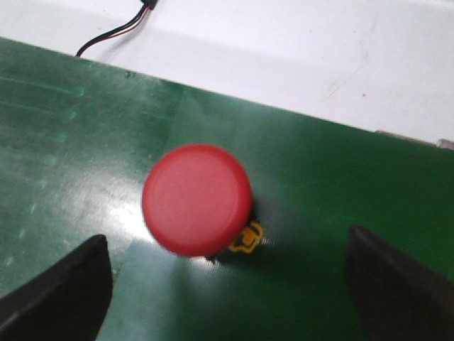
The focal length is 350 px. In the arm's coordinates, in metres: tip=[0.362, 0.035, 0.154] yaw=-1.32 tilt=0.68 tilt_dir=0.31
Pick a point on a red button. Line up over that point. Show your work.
Red button: at (196, 199)
Going straight down, the gripper lands at: (240, 265)
Error right in the picture ~ -0.010 m
Error up in the picture ~ 0.017 m
Picture right, in the arm's axes = (cos(yaw), sin(yaw)) = (cos(-1.32), sin(-1.32)) = (0.248, -0.969)
Picture up, in the arm's axes = (-sin(yaw), cos(yaw)) = (0.969, 0.248)
Move = error right * picture right + error up * picture up = -0.010 * (0.248, -0.969) + 0.017 * (0.969, 0.248) = (0.014, 0.014) m
Goal = tip + move = (0.362, 0.035) + (0.014, 0.014) = (0.376, 0.049) m
Distance to move = sqrt(0.014**2 + 0.014**2) = 0.01980 m
Lined up before the move (within 0.02 m)? 0.01980 < 0.02, so yes
